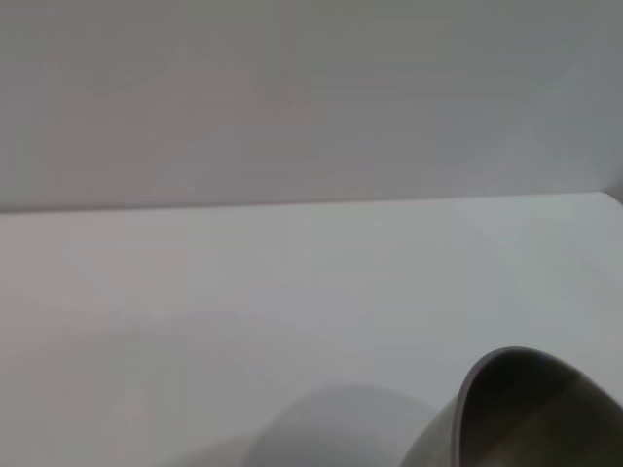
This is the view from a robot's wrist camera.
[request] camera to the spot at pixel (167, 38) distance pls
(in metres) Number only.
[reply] 0.306
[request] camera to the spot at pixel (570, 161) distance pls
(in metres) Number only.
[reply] 0.575
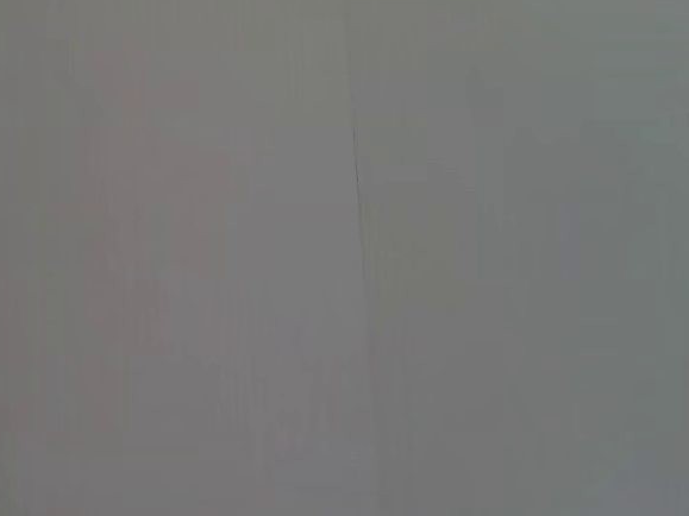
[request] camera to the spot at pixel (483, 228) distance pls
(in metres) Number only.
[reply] 0.389
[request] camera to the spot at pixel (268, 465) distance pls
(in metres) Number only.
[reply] 0.394
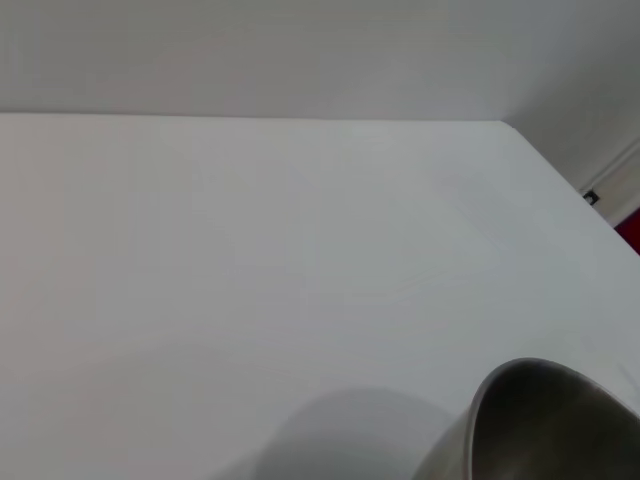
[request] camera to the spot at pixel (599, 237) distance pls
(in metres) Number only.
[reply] 0.582
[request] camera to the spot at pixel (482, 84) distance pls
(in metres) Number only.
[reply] 0.555
